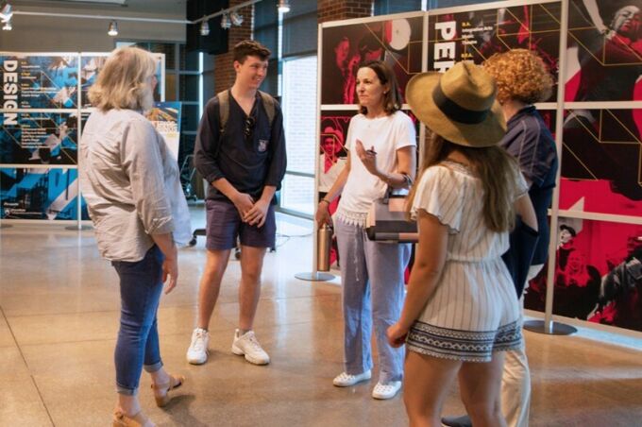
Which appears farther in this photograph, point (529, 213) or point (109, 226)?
point (109, 226)

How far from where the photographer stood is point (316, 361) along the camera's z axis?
389 cm

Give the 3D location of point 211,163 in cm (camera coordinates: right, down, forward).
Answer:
(-53, -24, 369)

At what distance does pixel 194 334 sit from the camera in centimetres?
385

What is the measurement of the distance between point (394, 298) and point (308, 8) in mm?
7492

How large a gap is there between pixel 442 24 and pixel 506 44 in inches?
21.7

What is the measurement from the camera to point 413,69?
5.27 m

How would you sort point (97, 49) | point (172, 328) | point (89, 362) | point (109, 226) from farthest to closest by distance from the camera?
point (97, 49), point (172, 328), point (89, 362), point (109, 226)

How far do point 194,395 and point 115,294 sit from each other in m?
2.18

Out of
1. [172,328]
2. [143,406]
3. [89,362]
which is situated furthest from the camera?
[172,328]

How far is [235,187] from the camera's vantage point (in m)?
3.72

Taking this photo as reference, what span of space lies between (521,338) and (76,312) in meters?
3.43

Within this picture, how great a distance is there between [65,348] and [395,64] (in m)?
2.91

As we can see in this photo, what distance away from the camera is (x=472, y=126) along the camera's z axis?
191 centimetres

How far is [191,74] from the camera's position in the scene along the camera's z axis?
48.4 ft

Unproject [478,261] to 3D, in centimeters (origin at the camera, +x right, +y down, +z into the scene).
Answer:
(40, 12, 194)

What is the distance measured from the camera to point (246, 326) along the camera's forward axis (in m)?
3.90

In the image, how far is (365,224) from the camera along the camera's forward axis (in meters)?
3.22

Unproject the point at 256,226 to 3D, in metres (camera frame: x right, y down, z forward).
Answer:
(-0.32, 0.06, 3.74)

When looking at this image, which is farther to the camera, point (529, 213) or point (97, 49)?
point (97, 49)

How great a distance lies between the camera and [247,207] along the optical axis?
3676 millimetres

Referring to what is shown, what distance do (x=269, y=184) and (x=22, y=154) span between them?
5.74 meters
